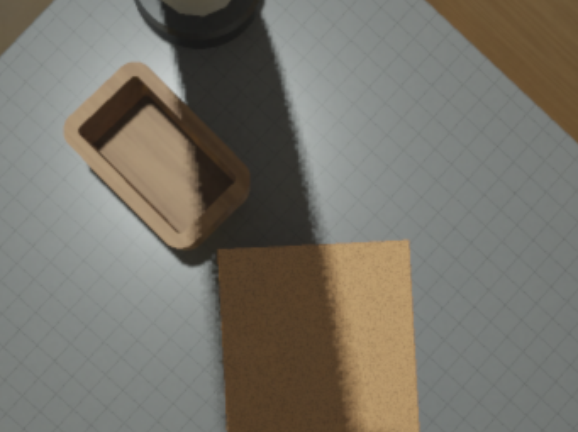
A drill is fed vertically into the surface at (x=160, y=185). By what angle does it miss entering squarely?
roughly 0 deg
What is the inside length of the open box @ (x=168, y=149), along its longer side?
roughly 0.09 metres
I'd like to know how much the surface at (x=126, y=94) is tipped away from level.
roughly 89 deg
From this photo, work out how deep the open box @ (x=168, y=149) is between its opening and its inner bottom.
roughly 0.04 metres
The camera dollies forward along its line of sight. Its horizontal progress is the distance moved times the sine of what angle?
roughly 6 deg
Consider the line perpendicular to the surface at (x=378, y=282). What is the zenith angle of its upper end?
roughly 0 deg
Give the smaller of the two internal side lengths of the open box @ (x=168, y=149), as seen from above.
roughly 0.05 metres
